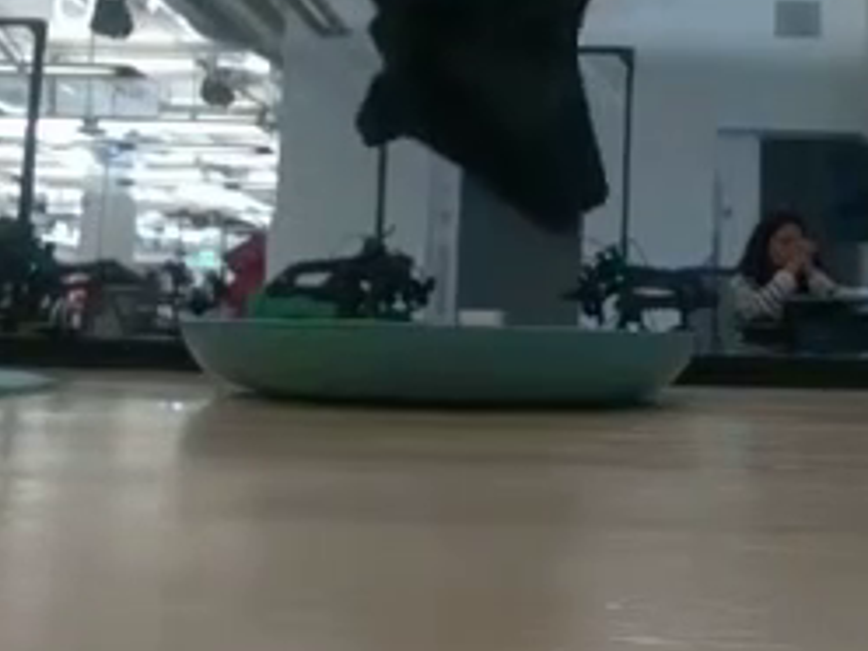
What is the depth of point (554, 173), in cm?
40.4
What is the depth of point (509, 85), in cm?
39.5
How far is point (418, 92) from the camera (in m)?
0.45
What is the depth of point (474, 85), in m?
0.39
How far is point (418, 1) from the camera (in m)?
0.41
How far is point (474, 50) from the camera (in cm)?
38.8
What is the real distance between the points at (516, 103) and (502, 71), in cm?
1.2
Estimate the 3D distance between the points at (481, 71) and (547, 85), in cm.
2.9
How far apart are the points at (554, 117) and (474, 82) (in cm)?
3.2
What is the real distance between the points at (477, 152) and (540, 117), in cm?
4.6
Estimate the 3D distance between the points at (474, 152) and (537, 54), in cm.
5.1
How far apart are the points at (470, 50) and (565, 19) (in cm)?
4.0
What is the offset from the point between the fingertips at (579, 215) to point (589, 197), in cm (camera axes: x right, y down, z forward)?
0.4, -0.6, -1.7
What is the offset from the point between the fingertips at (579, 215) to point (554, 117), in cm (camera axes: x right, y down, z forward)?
-0.8, -3.5, -2.2
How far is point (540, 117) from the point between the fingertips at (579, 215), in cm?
4.4
